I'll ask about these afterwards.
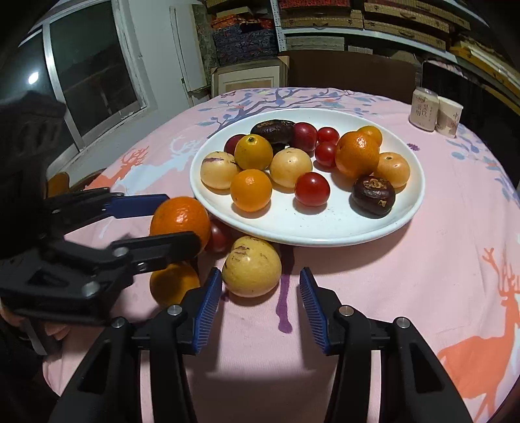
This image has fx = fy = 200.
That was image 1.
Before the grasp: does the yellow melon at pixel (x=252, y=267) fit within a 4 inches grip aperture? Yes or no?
yes

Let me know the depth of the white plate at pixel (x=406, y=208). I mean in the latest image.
5.3 inches

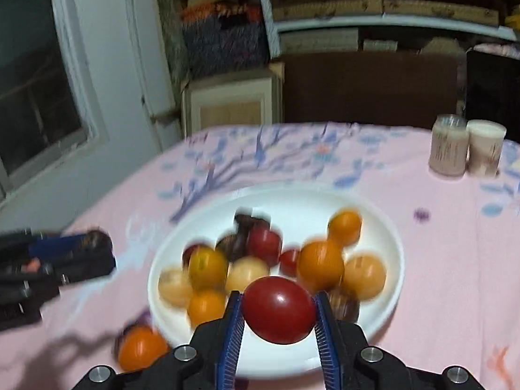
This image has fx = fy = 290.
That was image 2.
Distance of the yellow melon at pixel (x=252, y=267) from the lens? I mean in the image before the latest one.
4.6 inches

